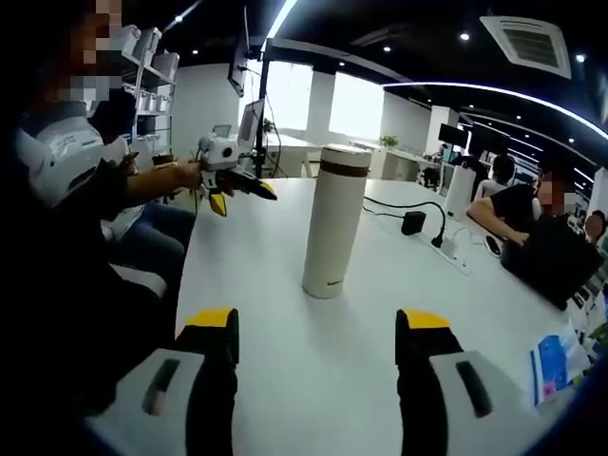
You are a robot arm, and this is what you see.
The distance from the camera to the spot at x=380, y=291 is 32 cm.
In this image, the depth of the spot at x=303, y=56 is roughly 365 cm.
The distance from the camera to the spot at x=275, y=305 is 27 cm.
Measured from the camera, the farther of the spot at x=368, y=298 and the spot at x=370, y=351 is the spot at x=368, y=298.
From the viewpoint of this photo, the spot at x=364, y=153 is 21 cm away.
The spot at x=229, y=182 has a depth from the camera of 42 cm.
